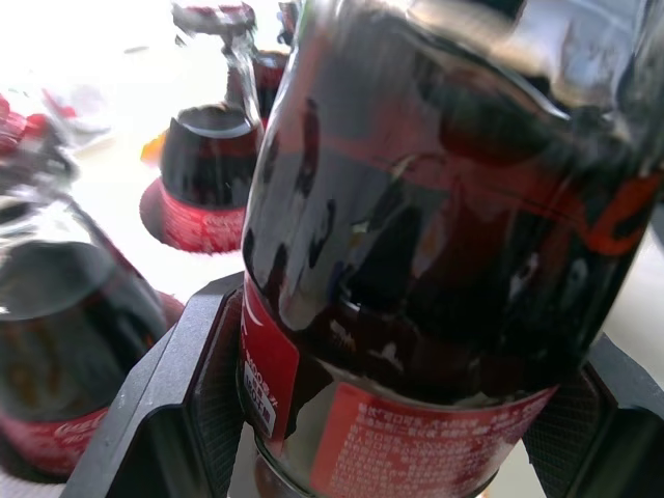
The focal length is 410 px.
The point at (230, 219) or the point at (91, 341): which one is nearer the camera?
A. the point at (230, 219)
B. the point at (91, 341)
B. the point at (91, 341)
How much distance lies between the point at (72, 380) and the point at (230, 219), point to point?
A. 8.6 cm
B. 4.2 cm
A. 8.6 cm
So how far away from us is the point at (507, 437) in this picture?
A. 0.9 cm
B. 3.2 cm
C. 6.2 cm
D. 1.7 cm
C. 6.2 cm
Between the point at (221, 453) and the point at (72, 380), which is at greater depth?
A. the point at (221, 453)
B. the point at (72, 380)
B. the point at (72, 380)
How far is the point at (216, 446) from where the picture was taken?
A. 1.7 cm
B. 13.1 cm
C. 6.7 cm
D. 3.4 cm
C. 6.7 cm
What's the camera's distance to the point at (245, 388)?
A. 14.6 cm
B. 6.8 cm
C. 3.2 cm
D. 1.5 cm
B. 6.8 cm
